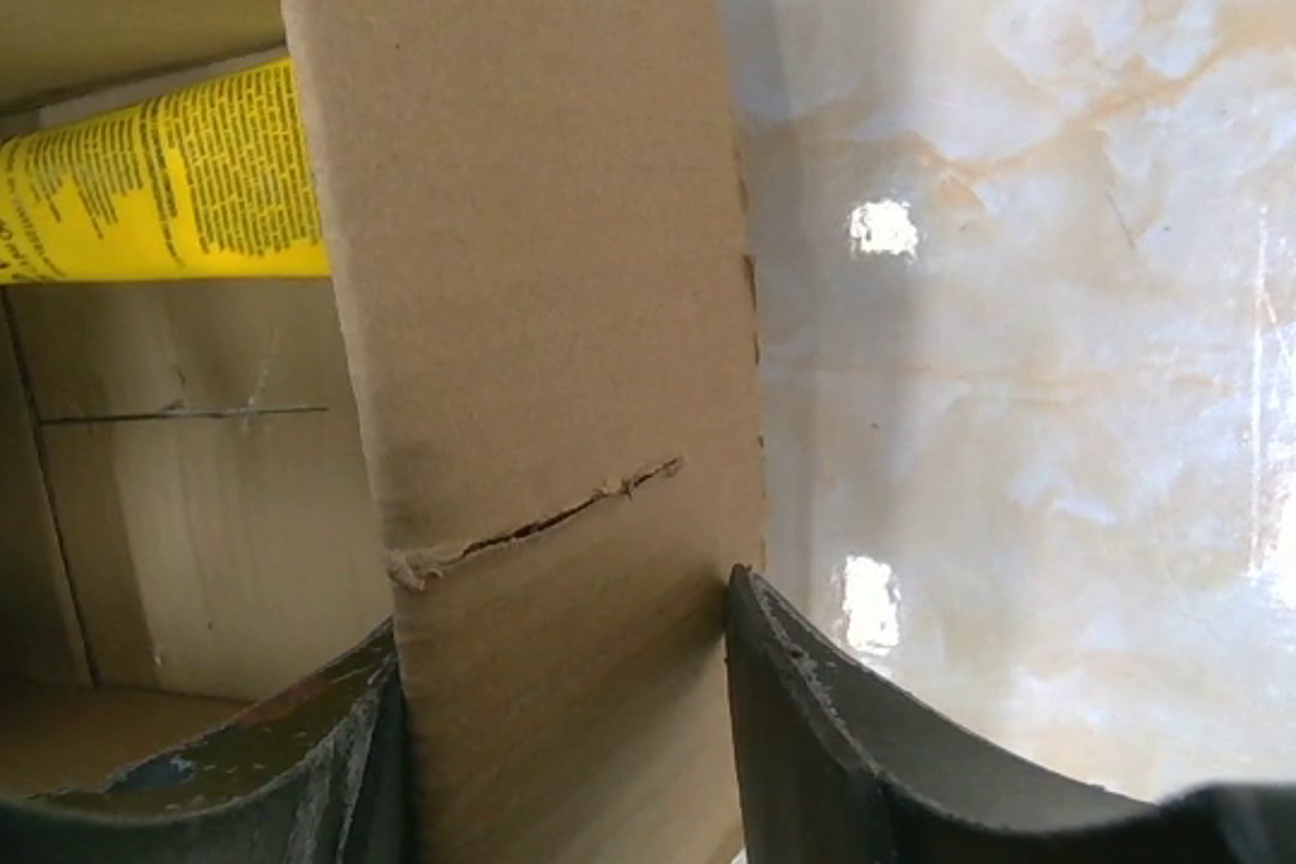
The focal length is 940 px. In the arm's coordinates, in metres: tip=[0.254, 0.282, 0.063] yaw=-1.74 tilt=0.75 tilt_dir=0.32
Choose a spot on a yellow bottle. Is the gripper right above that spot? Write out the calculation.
Yellow bottle: pixel (186, 186)
Going straight down, the gripper lands at: (602, 591)
Error right in the image ~ -0.089 m
Error up in the image ~ 0.064 m
Image right, in the arm's axes = (cos(yaw), sin(yaw)) = (cos(-1.74), sin(-1.74)) = (-0.168, -0.986)
Image up, in the arm's axes = (-sin(yaw), cos(yaw)) = (0.986, -0.168)
Move = error right * image right + error up * image up = -0.089 * (-0.168, -0.986) + 0.064 * (0.986, -0.168) = (0.078, 0.077) m
Target = tip + move = (0.254, 0.282) + (0.078, 0.077) = (0.332, 0.359) m
Distance to move = sqrt(0.078**2 + 0.077**2) = 0.110 m
Lined up (within 0.02 m)? 0.110 >= 0.02, so no
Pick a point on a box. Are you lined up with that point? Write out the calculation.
Box: pixel (123, 529)
Going straight down, the gripper lands at: (602, 591)
Error right in the image ~ -0.158 m
Error up in the image ~ -0.021 m (measured parallel to the ground, though from here the point appears above the landing spot)
Image right, in the arm's axes = (cos(yaw), sin(yaw)) = (cos(-1.74), sin(-1.74)) = (-0.168, -0.986)
Image up, in the arm's axes = (-sin(yaw), cos(yaw)) = (0.986, -0.168)
Move = error right * image right + error up * image up = -0.158 * (-0.168, -0.986) + (-0.021) * (0.986, -0.168) = (0.006, 0.159) m
Target = tip + move = (0.254, 0.282) + (0.006, 0.159) = (0.260, 0.441) m
Distance to move = sqrt(0.006**2 + 0.159**2) = 0.159 m
Lined up (within 0.02 m)? 0.159 >= 0.02, so no
